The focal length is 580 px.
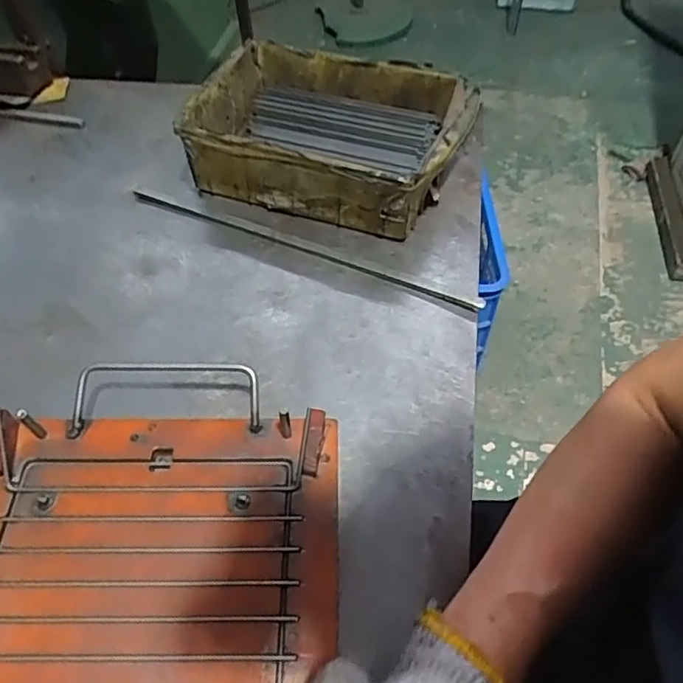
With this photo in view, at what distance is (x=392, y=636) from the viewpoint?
0.356 meters

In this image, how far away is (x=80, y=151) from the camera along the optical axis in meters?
0.646

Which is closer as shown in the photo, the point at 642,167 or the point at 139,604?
the point at 139,604

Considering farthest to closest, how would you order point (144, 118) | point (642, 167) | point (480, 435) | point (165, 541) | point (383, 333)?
point (642, 167), point (480, 435), point (144, 118), point (383, 333), point (165, 541)

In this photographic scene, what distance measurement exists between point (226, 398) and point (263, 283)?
0.119 meters

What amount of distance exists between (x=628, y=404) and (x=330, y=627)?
0.707 feet

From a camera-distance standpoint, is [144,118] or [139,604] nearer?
[139,604]

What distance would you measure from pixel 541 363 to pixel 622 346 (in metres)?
0.193

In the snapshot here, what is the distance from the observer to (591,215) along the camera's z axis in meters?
1.628

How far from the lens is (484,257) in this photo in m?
1.175

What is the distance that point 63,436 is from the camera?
16.25 inches

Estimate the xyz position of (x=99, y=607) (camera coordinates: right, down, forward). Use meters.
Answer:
(-0.145, 0.160, 0.349)

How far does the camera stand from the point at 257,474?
397 mm

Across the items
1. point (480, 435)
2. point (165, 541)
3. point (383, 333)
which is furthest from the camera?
point (480, 435)

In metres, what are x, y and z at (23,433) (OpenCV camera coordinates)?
(-0.225, 0.065, 0.412)

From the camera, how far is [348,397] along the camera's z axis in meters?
0.449

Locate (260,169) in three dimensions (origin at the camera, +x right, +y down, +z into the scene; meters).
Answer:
(-0.075, -0.159, 0.538)

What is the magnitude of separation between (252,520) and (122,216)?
0.354 m

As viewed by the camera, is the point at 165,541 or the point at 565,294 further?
the point at 565,294

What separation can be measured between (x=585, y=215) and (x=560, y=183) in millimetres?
118

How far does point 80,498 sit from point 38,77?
59.1cm

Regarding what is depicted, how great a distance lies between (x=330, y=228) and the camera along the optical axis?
54.9cm

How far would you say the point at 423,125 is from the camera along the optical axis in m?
0.600
